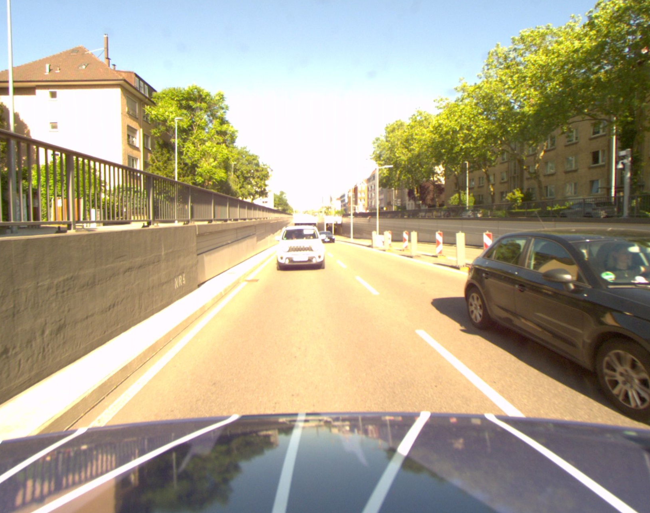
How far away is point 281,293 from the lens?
370 inches

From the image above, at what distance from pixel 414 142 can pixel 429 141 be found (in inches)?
285

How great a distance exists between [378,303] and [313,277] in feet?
15.3

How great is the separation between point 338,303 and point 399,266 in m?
7.34

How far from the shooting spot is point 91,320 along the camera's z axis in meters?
4.21

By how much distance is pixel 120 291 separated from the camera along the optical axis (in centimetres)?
486

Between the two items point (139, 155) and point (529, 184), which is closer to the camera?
point (139, 155)

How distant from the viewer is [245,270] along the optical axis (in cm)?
1339

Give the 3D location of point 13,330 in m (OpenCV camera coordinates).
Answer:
(-2.72, 0.63, 3.05)

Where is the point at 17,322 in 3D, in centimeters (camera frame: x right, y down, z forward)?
(-271, 58, 308)

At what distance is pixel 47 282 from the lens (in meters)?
3.42

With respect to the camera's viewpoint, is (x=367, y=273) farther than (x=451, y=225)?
No

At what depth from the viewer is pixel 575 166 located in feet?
127

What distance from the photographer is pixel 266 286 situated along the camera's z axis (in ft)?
35.1

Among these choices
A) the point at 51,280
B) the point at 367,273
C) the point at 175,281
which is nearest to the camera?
the point at 51,280

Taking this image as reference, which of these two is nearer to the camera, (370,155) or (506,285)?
(506,285)

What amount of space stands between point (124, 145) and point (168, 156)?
4928mm

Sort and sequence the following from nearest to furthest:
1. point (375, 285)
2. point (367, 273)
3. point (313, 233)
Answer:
point (375, 285) → point (367, 273) → point (313, 233)

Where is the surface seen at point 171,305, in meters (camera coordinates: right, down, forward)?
(-2.93, 0.92, 6.80)

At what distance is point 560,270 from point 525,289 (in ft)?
4.19

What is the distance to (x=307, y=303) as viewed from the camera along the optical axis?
8.25m

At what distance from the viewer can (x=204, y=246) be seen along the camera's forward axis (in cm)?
948

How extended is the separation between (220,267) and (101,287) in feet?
22.6
